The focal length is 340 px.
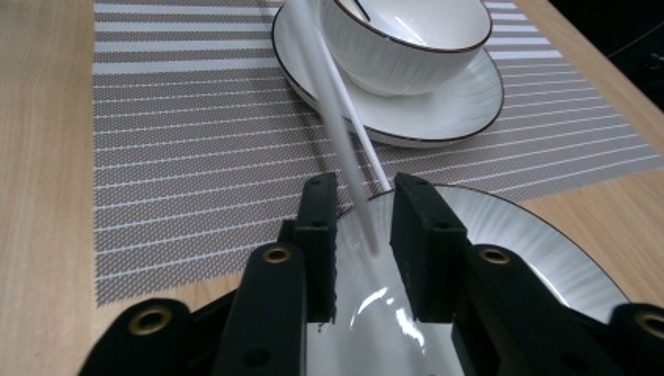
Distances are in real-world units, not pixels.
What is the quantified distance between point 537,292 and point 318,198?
0.052m

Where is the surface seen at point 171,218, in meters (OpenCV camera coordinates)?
(-0.085, 0.017, 0.180)

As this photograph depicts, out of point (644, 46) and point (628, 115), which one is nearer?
point (628, 115)

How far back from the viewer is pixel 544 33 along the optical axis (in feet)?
1.318

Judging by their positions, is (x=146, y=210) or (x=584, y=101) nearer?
(x=146, y=210)

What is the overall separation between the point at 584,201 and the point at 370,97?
18.4cm

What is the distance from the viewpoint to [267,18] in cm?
29.4

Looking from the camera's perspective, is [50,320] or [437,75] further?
[437,75]

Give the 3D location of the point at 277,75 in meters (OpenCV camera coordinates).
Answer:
(-0.040, -0.084, 0.258)

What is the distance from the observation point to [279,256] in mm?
73

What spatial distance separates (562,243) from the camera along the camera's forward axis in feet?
0.580

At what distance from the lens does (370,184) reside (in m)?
0.222

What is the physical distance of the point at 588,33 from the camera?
1.204 metres

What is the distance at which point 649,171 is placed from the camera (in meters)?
0.299

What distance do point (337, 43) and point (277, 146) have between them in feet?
0.245

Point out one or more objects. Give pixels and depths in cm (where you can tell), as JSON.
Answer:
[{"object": "bowl", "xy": [403, 36]}, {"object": "striped-rim plate", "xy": [541, 259], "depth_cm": 18.1}, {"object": "striped mat", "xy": [196, 141], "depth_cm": 21.0}]

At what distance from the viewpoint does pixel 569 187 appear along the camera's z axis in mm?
265

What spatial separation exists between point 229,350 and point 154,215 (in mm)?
152
